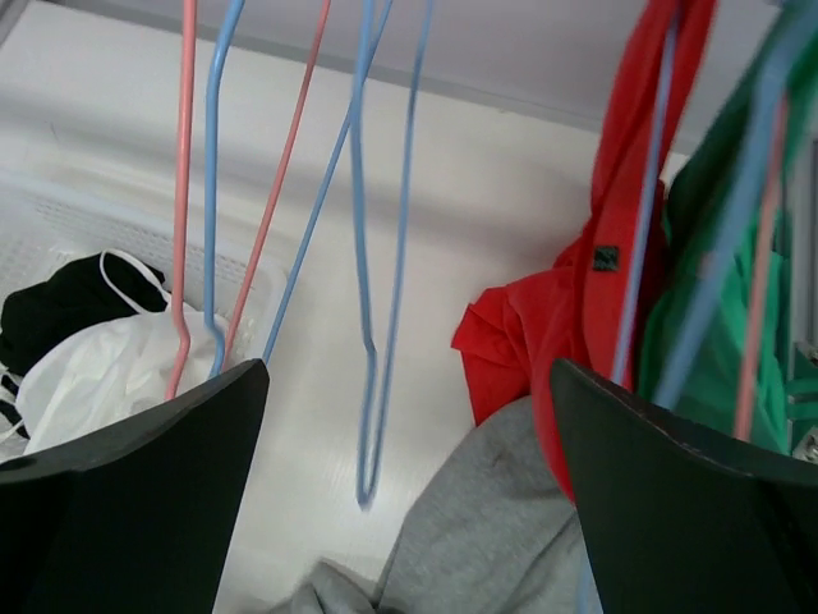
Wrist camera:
Is the black garment near (53, 310) on the left or right of the gripper as seen in the photo? Tell me briefly.
Answer:
It's left for the black garment near (53, 310).
How far ahead along the tool axis is the grey cloth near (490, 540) from the TCP, in cm? Tell me briefly.
Answer:
It's 5.5 cm.
In gripper-forward terms, how far away is the white garment near (106, 374) from the tips, in cm? Tell me briefly.
Answer:
13.9 cm or so.
what's the forward distance to the black garment near (53, 310) from the fingertips along the approach axis
(in cm) Tell me briefly.
Answer:
The black garment near (53, 310): 20.6 cm.
Relative to my fingertips, how far to the side is the grey cloth, in cm? Tell me briefly.
Answer:
7.9 cm to the right or so.
